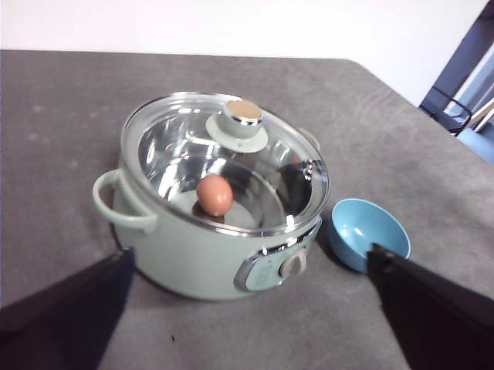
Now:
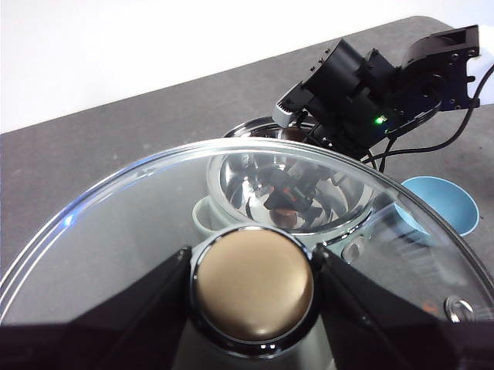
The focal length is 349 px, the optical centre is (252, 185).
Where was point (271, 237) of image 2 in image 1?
moved
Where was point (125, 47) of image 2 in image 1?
out of view
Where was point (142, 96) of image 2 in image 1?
[45, 53]
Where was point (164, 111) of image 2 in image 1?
[71, 75]
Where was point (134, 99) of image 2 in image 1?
[34, 53]
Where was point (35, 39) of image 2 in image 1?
out of view
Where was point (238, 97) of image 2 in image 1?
[166, 83]
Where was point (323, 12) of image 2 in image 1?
[268, 26]
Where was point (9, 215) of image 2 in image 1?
out of view
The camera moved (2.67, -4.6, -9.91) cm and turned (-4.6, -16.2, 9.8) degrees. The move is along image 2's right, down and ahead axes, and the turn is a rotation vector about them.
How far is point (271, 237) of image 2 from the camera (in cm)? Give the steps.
Same point in image 1: it moved, so can't triangulate
Estimated depth ≈ 11.4 cm
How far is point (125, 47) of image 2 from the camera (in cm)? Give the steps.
Same point in image 1: out of view, so can't triangulate
Estimated depth ≈ 79.0 cm
